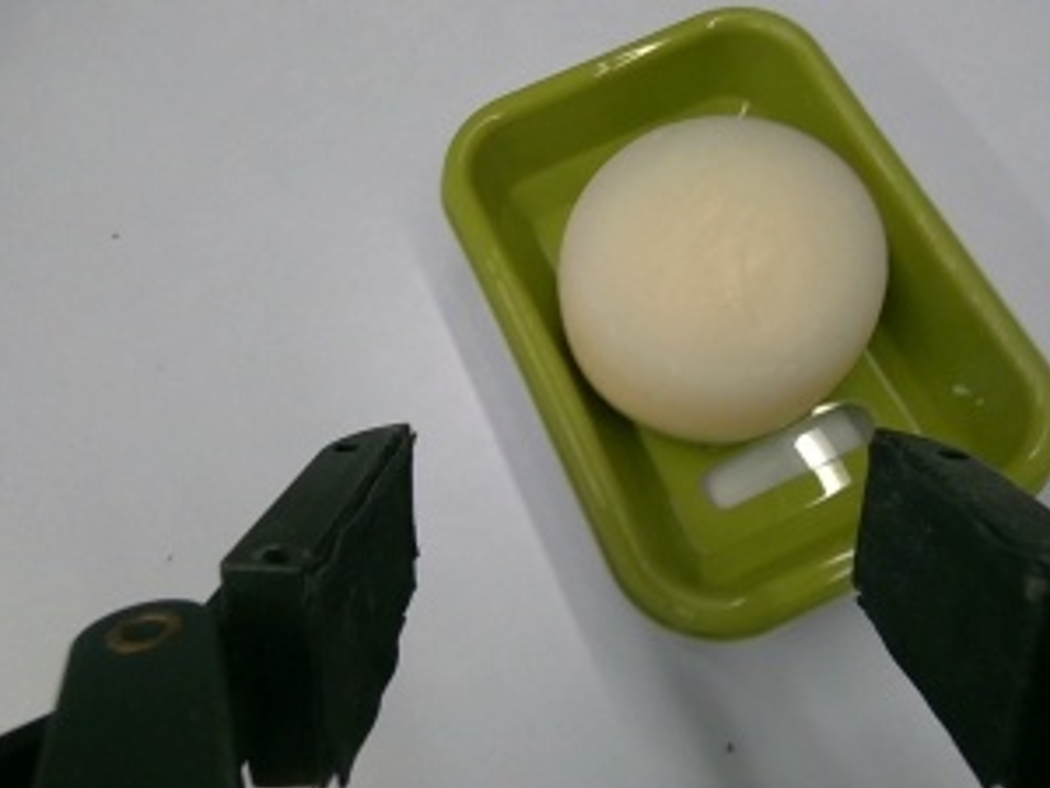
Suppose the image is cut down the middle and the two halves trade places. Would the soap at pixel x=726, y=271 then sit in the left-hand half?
yes

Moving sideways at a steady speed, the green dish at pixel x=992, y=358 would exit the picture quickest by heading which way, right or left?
right

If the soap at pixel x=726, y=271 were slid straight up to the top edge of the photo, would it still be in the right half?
yes

